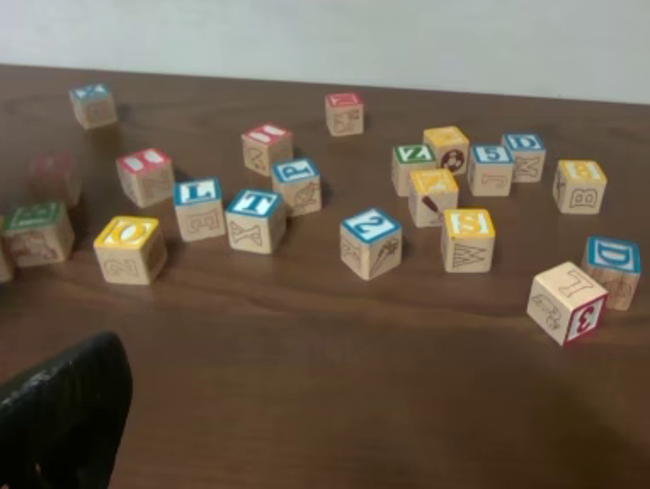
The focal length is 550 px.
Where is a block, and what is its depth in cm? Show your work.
Pixel: (565, 309)
Endpoints: (535, 278), (596, 327)
Apparent size = √((596 - 535)² + (327 - 278)²) = 78 px
True size ≈ 4.5 cm
Depth = focal length × true size / apparent size = 550 × 4.5 / 78 = 31.7 cm
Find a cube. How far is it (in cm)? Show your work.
Pixel: (130, 242)
Endpoints: (130, 217), (130, 283)
Apparent size = 283 - 217 = 66 px
True size ≈ 4.1 cm
Depth = focal length × true size / apparent size = 550 × 4.1 / 66 = 34.2 cm
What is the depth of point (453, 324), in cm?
31.9
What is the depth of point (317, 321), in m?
0.319
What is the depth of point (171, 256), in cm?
36.5
